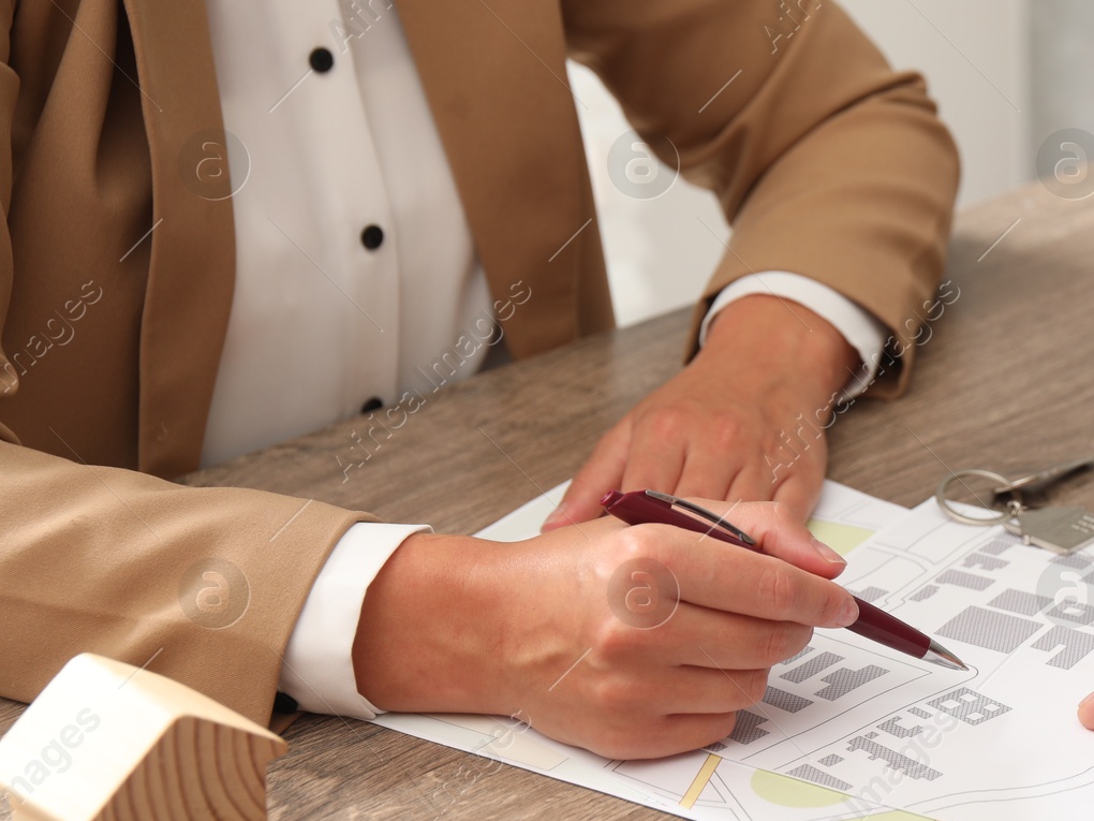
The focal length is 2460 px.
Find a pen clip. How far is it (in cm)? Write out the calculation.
Location: (700, 514)
Edge pixels: (646, 490), (755, 542)
Size in the image = √((755 − 646)² + (542 − 490)²) = 121 px
Physical size ≈ 3.8 cm
Depth = focal length × physical size / size in the image = 2460 × 3.8 / 121 = 77.3 cm
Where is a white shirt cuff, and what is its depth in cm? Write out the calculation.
Location: (337, 622)
Edge pixels: (309, 710), (371, 523)
Size in the image = √((371 − 309)² + (710 − 523)²) = 197 px
Physical size ≈ 6.0 cm
Depth = focal length × physical size / size in the image = 2460 × 6.0 / 197 = 74.9 cm
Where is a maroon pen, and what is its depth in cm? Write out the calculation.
Location: (726, 531)
Edge pixels: (614, 490), (966, 669)
Size in the image = √((966 − 614)² + (669 − 490)²) = 395 px
Physical size ≈ 12.3 cm
Depth = focal length × physical size / size in the image = 2460 × 12.3 / 395 = 76.6 cm
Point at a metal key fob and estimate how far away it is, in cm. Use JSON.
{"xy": [1058, 527], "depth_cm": 84.2}
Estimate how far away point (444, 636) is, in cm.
75.6
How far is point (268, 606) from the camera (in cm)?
75.2
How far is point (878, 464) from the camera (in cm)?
90.8
